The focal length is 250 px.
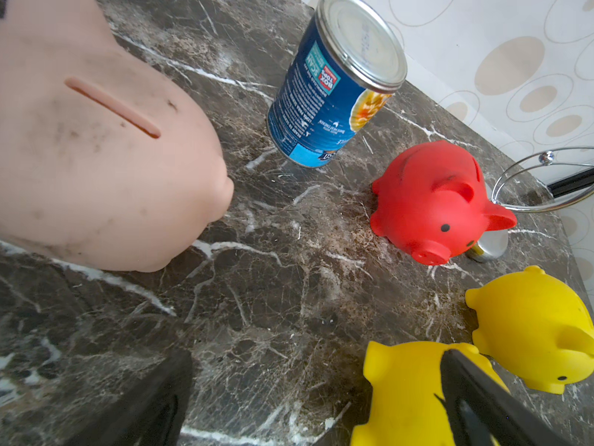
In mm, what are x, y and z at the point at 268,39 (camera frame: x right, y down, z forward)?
(-33, -209, 307)

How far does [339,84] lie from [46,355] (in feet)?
0.770

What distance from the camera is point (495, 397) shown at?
0.217 ft

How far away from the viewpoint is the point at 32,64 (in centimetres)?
9.3

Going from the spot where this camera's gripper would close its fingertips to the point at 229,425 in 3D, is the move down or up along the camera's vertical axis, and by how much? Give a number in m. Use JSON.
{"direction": "down", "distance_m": 0.074}

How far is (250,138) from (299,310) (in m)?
0.158

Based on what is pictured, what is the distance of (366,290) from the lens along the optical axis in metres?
0.250

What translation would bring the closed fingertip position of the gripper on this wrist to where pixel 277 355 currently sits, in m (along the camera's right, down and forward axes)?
(-0.022, 0.045, 0.099)

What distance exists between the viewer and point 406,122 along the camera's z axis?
0.392 metres

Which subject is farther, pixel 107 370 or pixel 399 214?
pixel 399 214

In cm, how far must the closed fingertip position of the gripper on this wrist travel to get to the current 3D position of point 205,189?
8.9

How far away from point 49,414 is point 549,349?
38.6 cm

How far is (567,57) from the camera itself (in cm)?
40.6

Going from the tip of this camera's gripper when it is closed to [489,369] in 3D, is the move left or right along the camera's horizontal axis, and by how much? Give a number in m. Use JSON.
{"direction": "right", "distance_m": 0.119}

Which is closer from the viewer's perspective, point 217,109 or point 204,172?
point 204,172

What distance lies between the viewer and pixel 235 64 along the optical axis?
10.62 inches

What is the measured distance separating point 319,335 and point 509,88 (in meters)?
0.587

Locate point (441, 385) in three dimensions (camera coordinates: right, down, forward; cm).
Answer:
(5.5, 5.8, 9.1)

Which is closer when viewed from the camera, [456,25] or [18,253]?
[18,253]

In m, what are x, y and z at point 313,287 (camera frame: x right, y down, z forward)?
(0.016, 0.054, 0.226)

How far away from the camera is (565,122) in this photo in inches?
19.93

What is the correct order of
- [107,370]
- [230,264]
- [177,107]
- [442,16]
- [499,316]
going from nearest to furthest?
[177,107] → [107,370] → [230,264] → [499,316] → [442,16]

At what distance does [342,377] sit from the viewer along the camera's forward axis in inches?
8.29

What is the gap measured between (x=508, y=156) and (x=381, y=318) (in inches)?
22.46

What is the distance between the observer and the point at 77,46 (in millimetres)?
101

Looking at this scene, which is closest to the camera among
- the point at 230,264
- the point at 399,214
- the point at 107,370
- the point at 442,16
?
the point at 107,370

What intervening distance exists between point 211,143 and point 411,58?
47.6cm
